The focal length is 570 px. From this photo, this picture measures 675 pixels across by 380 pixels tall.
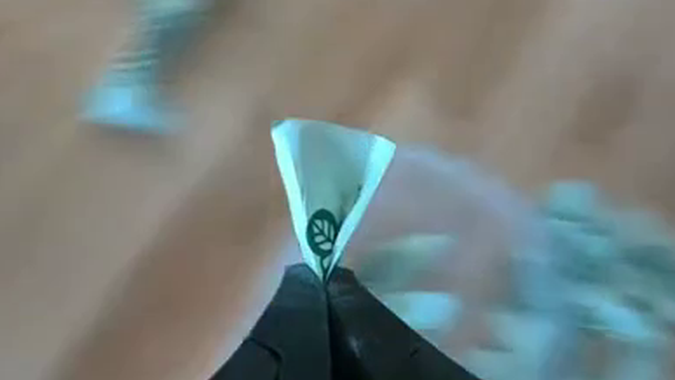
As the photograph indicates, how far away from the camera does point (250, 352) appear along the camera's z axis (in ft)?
0.235

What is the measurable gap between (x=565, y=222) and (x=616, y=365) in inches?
2.91

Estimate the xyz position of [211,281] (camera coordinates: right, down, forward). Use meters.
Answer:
(-0.045, 0.033, 0.198)

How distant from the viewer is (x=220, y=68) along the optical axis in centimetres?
20.8

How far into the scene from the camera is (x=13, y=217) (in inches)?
6.71

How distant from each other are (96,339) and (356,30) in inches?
6.13

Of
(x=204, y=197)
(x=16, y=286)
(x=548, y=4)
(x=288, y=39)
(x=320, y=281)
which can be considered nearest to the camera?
(x=320, y=281)

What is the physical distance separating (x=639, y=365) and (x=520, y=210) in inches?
4.06

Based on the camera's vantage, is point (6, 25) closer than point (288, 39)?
Yes

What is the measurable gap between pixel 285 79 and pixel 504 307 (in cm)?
13.3

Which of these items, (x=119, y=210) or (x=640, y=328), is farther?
(x=640, y=328)

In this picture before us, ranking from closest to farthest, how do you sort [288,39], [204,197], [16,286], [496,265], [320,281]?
[320,281]
[16,286]
[204,197]
[288,39]
[496,265]

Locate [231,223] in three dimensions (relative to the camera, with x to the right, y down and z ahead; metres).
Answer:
(-0.039, 0.012, 0.204)

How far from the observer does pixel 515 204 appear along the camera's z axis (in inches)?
10.39

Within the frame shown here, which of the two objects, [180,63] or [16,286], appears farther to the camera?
[180,63]

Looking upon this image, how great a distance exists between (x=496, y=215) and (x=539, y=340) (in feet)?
0.188

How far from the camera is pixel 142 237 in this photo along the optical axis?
0.189 metres

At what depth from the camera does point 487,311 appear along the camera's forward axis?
0.808ft

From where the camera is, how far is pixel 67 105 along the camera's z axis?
181mm

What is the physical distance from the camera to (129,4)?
0.638ft

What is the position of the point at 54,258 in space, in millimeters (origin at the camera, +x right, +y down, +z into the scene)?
(-92, 23, 175)

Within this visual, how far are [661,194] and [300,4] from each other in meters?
0.215

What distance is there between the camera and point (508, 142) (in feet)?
0.877
